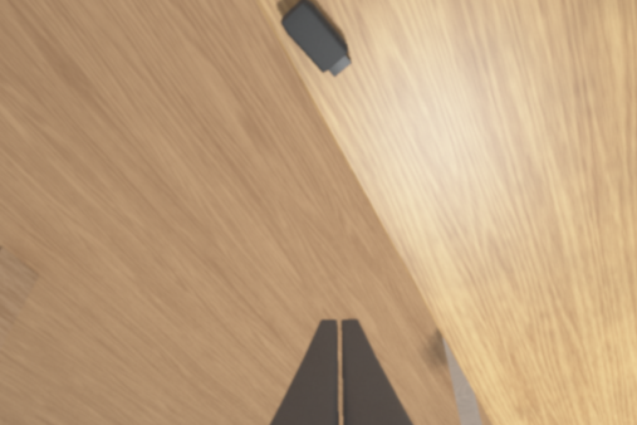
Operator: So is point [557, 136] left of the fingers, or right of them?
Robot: right
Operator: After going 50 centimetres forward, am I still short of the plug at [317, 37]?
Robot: no
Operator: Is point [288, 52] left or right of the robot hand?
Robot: left
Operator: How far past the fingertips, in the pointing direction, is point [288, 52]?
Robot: 23.2 centimetres
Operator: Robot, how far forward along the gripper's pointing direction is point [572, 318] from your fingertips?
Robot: 23.9 centimetres
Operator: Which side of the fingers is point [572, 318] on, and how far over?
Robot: right by 21.0 centimetres
